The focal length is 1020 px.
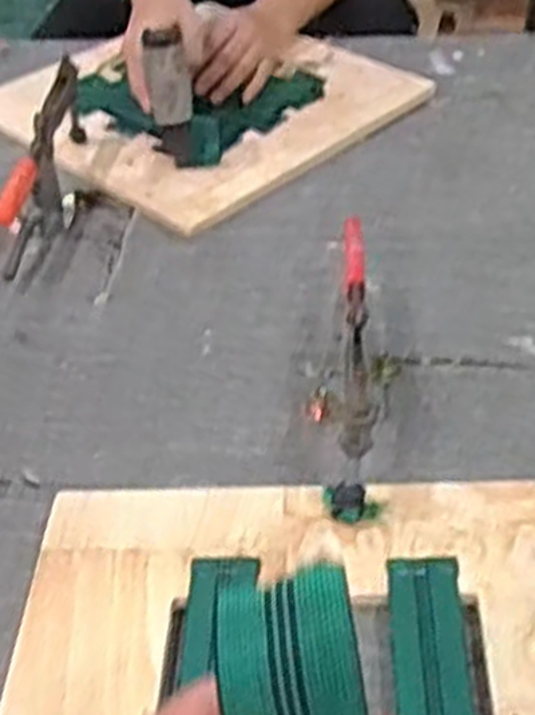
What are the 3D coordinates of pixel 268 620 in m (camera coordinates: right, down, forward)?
(0.000, 0.090, 0.341)

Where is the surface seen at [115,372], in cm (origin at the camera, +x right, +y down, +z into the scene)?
(-13.3, 1.4, 88.8)

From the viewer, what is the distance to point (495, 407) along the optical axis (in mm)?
824

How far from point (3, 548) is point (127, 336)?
262mm

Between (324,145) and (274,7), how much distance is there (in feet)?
0.888

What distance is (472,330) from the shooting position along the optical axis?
90.1cm

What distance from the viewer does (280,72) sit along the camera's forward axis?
127.6 cm

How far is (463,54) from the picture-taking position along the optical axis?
4.348ft

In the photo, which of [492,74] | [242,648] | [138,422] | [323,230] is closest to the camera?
[242,648]

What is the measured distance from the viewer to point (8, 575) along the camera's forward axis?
71.0cm

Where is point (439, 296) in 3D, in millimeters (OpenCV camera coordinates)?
(156, -55, 938)

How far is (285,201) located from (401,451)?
37.7 cm

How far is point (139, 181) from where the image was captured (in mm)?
1111

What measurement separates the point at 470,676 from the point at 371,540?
0.120 meters

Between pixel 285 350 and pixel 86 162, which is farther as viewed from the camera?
pixel 86 162

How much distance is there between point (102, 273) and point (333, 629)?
0.711 m

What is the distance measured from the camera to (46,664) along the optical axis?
2.090 feet

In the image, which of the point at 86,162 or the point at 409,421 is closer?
the point at 409,421

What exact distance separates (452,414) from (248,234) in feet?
1.033

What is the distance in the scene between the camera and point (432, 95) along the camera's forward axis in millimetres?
1222

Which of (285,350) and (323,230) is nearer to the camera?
(285,350)

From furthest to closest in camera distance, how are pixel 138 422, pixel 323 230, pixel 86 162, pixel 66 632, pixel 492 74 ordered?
pixel 492 74 → pixel 86 162 → pixel 323 230 → pixel 138 422 → pixel 66 632

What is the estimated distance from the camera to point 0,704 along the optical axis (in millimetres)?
620
